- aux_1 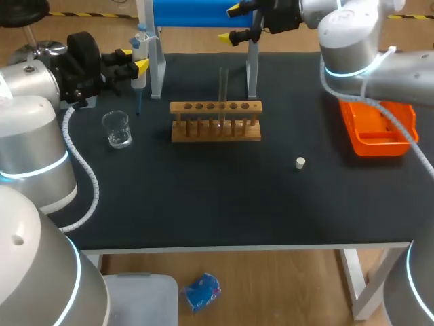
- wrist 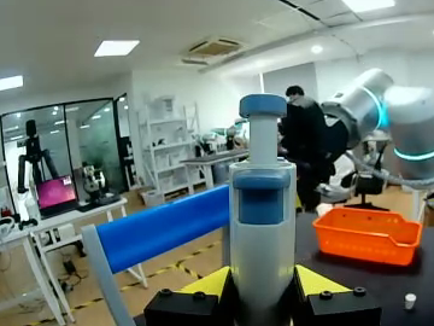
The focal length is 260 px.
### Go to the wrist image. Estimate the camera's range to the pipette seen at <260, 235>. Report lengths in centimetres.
~8.0 cm

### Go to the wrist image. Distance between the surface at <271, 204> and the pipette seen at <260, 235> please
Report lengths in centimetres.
~1.1 cm

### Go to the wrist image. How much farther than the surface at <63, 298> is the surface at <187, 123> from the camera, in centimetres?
~400.3 cm

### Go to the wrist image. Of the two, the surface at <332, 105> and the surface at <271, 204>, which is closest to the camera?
the surface at <271, 204>

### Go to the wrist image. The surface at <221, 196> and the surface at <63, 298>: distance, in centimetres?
~177.2 cm

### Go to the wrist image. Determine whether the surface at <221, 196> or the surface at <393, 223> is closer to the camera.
the surface at <221, 196>

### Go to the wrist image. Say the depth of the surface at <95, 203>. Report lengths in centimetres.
~177.8 cm

